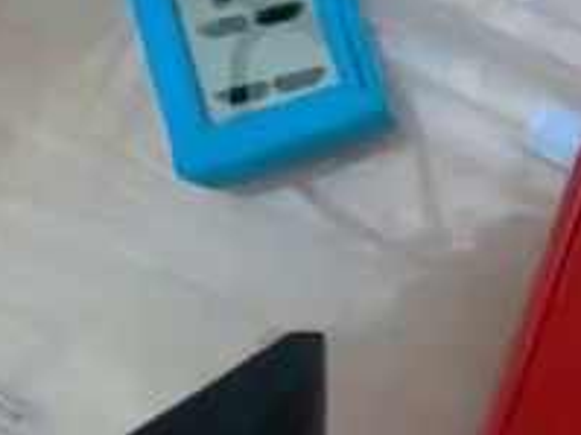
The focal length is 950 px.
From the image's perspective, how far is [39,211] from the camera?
0.590 ft

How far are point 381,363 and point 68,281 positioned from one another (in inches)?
2.28

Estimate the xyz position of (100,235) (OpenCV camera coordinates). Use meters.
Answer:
(-0.033, 0.003, 0.177)

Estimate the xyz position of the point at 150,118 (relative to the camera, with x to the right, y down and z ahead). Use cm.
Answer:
(-2.4, -1.8, 17.6)

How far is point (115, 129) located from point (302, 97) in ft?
0.134

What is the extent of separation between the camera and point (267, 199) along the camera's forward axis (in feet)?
0.556

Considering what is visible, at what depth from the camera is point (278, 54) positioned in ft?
0.511

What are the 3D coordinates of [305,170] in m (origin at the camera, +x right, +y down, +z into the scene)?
(0.003, -0.008, 0.168)

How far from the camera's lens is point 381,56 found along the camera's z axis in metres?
0.166

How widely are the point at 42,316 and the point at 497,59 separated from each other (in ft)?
0.304

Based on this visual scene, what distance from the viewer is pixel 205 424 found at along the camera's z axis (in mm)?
83

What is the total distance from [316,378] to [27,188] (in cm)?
9.6

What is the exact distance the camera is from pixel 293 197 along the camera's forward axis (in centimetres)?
16.8

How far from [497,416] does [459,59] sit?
0.221 feet

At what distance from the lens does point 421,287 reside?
161 mm

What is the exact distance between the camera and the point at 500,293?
0.158 m

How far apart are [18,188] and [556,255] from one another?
103mm

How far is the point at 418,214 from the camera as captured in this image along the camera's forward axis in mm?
163
